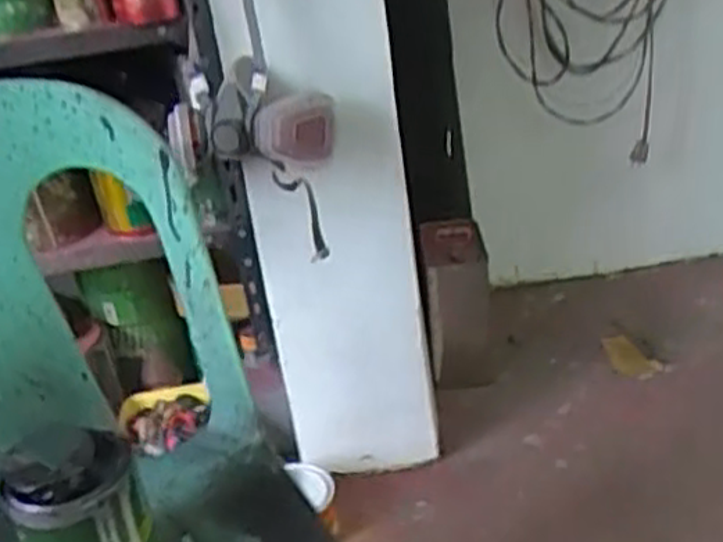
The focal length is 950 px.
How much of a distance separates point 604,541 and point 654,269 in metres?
0.857

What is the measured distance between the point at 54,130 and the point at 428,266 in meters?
0.768

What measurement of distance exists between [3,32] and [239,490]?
86.5 cm

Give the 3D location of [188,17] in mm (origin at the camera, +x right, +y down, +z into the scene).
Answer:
(-243, -355, 1342)

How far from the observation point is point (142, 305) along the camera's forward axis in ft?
5.732

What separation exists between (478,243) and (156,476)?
0.826 meters

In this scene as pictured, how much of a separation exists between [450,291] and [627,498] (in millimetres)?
468

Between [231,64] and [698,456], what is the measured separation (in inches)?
34.69

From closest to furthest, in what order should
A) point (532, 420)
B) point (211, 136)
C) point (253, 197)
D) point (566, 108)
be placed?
point (211, 136)
point (253, 197)
point (532, 420)
point (566, 108)

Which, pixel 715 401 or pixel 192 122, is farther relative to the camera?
pixel 715 401

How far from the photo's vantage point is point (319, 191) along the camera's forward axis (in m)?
1.246

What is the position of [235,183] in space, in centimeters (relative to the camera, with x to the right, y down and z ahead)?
(-18.5, -12.8, 139.5)

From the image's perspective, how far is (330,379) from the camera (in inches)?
56.68

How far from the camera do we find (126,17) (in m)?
1.411

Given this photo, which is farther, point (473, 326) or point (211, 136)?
point (473, 326)

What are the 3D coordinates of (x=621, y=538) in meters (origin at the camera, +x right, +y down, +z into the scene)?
(0.353, 0.365, 1.277)

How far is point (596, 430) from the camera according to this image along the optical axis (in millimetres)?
1472

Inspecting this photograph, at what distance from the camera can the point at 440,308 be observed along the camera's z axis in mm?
1646

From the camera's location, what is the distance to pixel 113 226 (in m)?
1.495

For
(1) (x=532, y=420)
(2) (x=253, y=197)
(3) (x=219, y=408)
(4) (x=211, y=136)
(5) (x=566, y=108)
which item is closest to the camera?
(3) (x=219, y=408)

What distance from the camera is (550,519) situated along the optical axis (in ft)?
4.462

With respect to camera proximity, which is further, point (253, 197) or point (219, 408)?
point (253, 197)

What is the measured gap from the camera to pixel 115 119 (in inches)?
37.75
